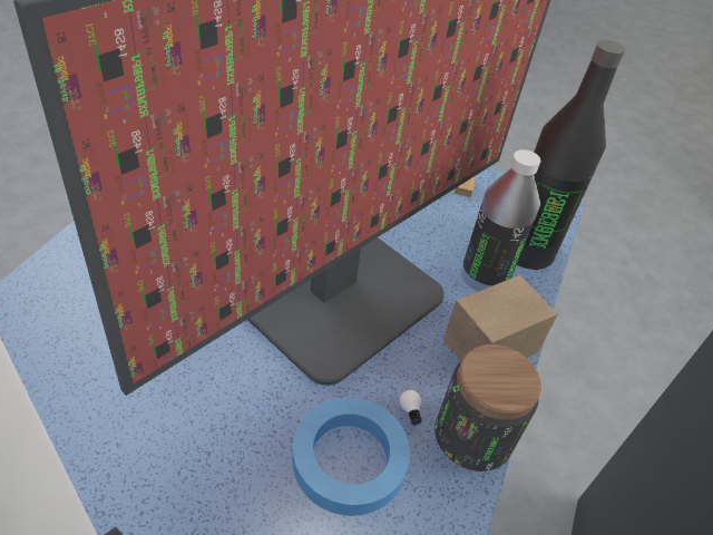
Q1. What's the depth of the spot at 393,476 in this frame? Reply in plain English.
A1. The depth is 61.7 centimetres.

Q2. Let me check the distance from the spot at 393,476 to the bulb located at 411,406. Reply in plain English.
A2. 8.6 centimetres

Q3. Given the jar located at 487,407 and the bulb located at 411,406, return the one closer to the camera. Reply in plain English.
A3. The jar, it seems.

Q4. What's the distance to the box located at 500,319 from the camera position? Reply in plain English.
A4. About 70.6 centimetres.

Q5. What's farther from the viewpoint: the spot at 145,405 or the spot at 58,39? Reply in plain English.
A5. The spot at 145,405, I'd say.

